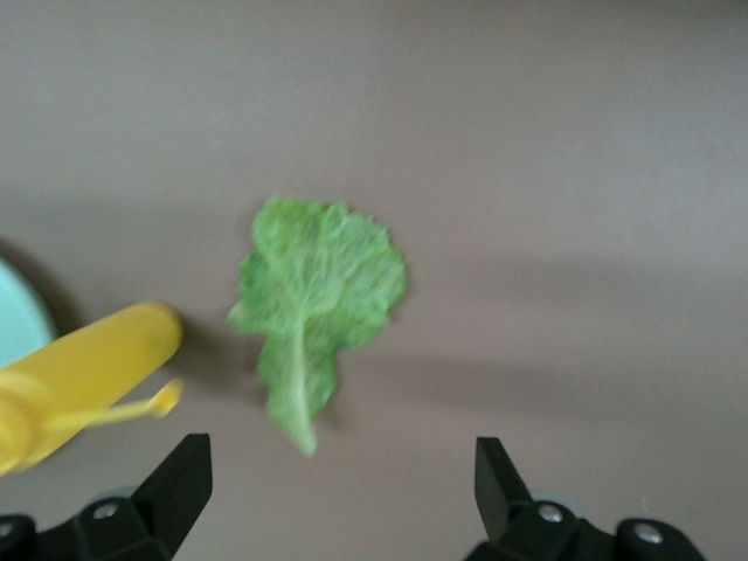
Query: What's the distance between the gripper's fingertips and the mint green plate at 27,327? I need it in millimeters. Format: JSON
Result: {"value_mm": 298}
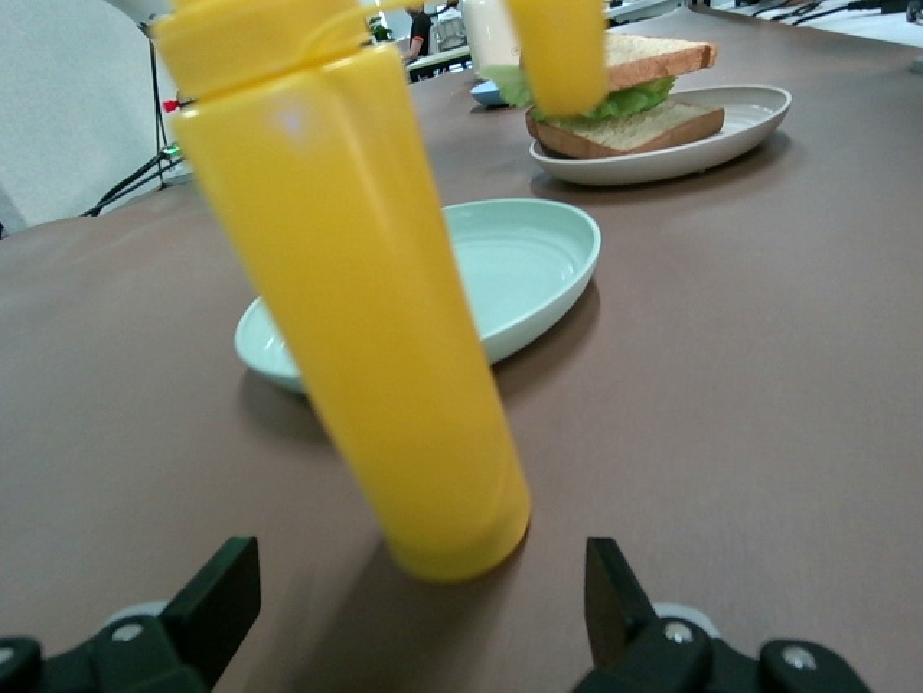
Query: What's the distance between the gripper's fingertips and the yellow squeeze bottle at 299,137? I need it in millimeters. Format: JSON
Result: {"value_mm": 119}
